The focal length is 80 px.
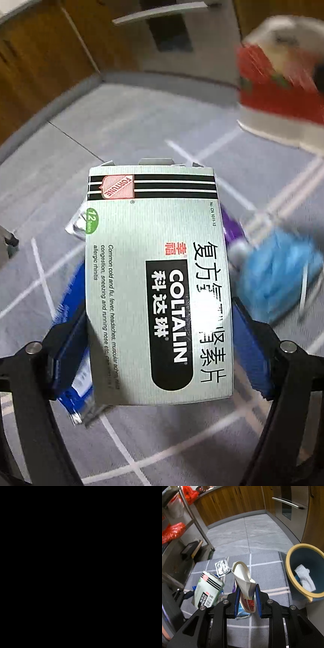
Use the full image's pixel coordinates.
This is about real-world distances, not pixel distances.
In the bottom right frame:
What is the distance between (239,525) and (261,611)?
1.26m

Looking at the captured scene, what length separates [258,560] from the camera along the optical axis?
33.8 centimetres

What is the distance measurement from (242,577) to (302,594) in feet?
0.75

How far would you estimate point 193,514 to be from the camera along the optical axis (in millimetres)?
482

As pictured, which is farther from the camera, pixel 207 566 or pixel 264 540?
pixel 264 540

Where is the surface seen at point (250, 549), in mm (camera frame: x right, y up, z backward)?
(74, 166, -723)

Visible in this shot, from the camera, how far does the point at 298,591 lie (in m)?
0.23

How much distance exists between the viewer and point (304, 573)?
0.978 feet

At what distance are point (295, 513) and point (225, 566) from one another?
2.144 ft

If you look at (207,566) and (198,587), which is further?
(207,566)

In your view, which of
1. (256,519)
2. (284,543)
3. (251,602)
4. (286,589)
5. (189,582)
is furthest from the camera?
(256,519)

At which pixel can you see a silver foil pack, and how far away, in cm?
(222,567), 36.3 cm

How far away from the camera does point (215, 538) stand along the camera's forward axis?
1062mm

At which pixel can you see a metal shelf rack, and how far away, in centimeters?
(196, 524), 55.8 centimeters

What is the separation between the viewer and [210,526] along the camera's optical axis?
4.416 feet

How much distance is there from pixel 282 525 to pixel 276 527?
0.13 m

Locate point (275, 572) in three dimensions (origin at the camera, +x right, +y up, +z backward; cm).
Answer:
(12.8, -2.3, -28.2)

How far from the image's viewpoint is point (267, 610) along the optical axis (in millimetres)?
64

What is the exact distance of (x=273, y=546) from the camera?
673mm
